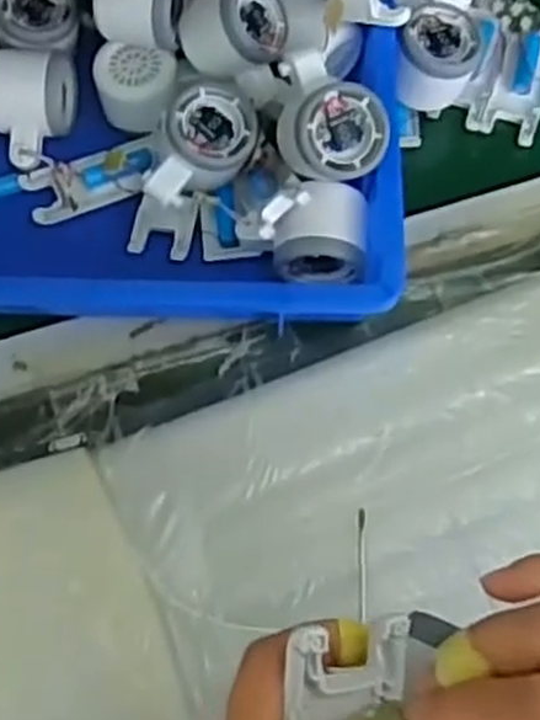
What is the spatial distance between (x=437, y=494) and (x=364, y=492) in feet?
0.144

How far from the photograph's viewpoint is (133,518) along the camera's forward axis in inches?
22.07

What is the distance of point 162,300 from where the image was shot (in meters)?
0.606

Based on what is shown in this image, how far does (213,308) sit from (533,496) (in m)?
0.229

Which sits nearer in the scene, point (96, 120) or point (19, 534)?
point (19, 534)

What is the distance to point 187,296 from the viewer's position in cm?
60.5

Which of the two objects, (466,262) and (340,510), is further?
(466,262)

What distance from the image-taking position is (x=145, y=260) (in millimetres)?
611

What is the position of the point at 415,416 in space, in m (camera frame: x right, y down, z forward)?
(0.091, 0.035, 0.583)

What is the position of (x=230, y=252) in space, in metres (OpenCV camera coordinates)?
(-0.026, -0.071, 0.605)

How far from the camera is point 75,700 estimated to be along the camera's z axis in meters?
0.522

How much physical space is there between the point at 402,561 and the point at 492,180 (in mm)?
281

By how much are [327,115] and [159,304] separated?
16.7cm

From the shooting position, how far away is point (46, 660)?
20.84 inches

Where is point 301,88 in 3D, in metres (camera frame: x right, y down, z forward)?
(0.020, -0.165, 0.547)

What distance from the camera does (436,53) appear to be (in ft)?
2.008

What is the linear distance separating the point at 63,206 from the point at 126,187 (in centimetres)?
4.4

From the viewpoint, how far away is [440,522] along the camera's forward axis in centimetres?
56.7

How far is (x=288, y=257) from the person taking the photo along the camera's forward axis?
1.885 ft

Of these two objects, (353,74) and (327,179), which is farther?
(353,74)

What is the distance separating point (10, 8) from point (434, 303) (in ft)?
1.175
